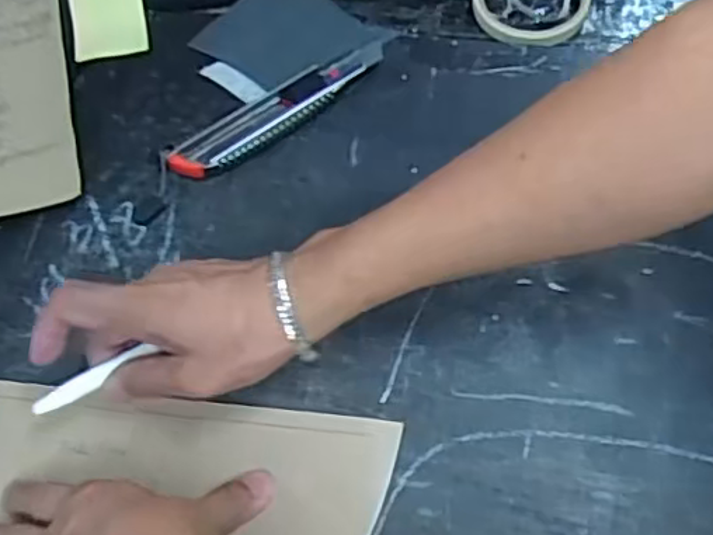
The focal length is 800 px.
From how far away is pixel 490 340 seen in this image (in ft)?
1.563

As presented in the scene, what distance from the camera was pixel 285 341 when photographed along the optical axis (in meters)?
0.401

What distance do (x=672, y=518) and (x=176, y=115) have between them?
0.417 m

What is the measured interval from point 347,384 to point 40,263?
22.1 cm

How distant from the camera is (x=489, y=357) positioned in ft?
1.548

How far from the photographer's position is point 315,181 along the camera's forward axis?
1.769 ft

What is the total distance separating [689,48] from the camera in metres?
0.315

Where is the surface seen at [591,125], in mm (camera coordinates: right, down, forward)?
(100, -61, 336)

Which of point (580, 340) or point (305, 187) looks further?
point (305, 187)

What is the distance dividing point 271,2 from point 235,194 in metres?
0.177

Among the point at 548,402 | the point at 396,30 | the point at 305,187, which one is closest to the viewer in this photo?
the point at 548,402

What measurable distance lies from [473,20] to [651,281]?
260mm

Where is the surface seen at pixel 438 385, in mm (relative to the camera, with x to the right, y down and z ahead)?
(48, 69, 467)

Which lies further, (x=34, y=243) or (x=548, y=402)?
(x=34, y=243)

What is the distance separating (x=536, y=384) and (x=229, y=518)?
187mm

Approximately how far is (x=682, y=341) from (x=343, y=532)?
0.744 ft

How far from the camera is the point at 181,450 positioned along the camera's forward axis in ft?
1.530

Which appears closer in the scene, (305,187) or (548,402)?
(548,402)

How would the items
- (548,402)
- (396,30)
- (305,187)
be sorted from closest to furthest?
(548,402), (305,187), (396,30)

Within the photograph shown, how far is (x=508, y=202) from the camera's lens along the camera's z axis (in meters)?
0.360

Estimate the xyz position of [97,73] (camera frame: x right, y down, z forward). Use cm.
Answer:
(-19.1, -14.3, 60.3)

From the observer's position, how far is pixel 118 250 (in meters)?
0.530

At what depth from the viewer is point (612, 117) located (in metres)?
0.332
